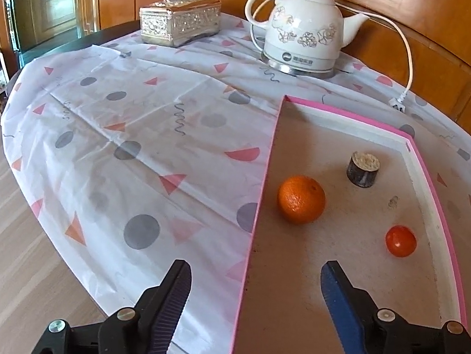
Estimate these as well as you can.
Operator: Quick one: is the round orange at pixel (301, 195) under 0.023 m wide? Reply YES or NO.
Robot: NO
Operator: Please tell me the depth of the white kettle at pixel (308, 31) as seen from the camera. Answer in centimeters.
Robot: ~35.6 cm
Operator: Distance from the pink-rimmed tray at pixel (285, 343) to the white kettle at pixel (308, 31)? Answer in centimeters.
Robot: ~44.0 cm
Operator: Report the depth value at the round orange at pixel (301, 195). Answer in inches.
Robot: ~7.4 in
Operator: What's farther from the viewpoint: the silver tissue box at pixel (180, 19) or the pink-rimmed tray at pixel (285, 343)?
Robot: The silver tissue box
